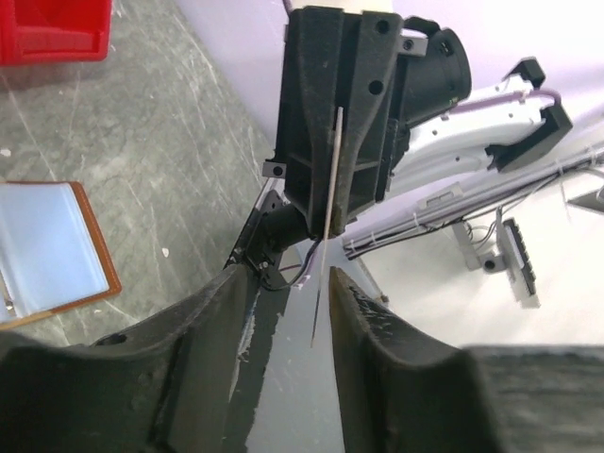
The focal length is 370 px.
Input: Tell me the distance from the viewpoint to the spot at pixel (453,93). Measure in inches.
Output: 10.7 in or so.
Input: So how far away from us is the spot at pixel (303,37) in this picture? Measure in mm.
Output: 186 mm or so.
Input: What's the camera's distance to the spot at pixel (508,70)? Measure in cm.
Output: Roughly 67.7 cm from the viewpoint.
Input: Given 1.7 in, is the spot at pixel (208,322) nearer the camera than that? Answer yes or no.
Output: no
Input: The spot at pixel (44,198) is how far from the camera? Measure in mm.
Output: The depth is 284 mm.
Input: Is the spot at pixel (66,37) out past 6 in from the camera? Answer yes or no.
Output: yes
